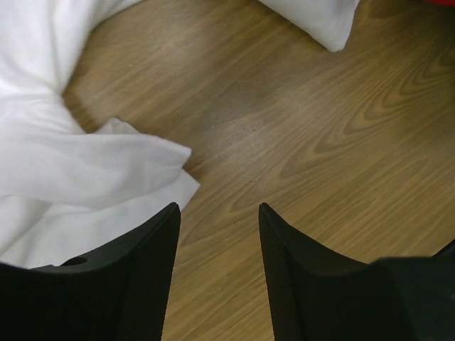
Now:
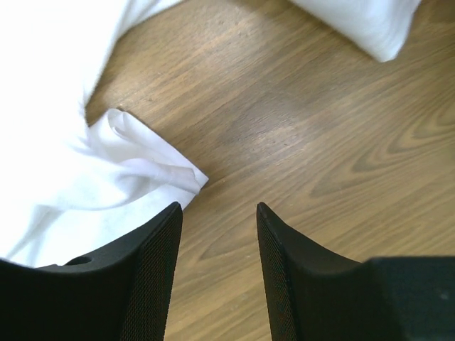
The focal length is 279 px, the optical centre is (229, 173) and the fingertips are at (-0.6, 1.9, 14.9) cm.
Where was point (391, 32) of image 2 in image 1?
[339, 25]
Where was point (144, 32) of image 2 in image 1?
[114, 26]
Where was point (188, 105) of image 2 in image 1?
[161, 96]
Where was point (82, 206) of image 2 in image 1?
[77, 200]
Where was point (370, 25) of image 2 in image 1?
[321, 19]
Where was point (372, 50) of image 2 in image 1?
[324, 41]
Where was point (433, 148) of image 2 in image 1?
[382, 127]
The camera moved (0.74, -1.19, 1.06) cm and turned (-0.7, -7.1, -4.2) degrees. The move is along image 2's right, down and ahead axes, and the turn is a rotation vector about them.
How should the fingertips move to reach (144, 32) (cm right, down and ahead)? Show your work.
Same point in image 1: (114, 26)
Lens distortion: small
Corrected for the turn = (114, 26) rotated by (0.7, 7.1, 4.2) degrees = (163, 21)
Shift in x = 163 - 144 = 19 px
Pixels from centre = 163 - 229 = -66 px
Depth = (focal length * move right - pixels from centre * move ahead) / shift = (279 * 0.74 - (-66) * 1.06) / 19 = (206.46 - (-69.96)) / 19 = 276.42 / 19 = 14.5 cm
Right of the camera = (x - centre x) * depth / focal length = (144 - 229) * 14.5 / 279 = -4.4 cm
Down from the camera = (y - centre y) * depth / focal length = (32 - 173) * 14.5 / 279 = -7.3 cm
Offset = (right, down, depth) - fingertips = (-4.4, -7.3, 14.5) - (-0.6, 1.9, 14.9) = (-3.8, -9.2, -0.4) cm
Would the fingertips close on that exact spot? no
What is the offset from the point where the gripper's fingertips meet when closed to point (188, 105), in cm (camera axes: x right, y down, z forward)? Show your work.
Same point in image 1: (161, 96)
Lens distortion: small
Corrected for the turn = (161, 96) rotated by (0.7, 7.1, 4.2) degrees = (202, 91)
Shift in x = 202 - 188 = 14 px
Pixels from centre = 202 - 229 = -27 px
Depth = (focal length * move right - pixels from centre * move ahead) / shift = (279 * 0.74 - (-27) * 1.06) / 14 = (206.46 - (-28.62)) / 14 = 235.08 / 14 = 16.8 cm
Right of the camera = (x - centre x) * depth / focal length = (188 - 229) * 16.8 / 279 = -2.5 cm
Down from the camera = (y - centre y) * depth / focal length = (105 - 173) * 16.8 / 279 = -4.1 cm
Offset = (right, down, depth) - fingertips = (-2.5, -4.1, 16.8) - (-0.6, 1.9, 14.9) = (-1.9, -6.0, 1.9) cm
Would the fingertips close on that exact spot? no
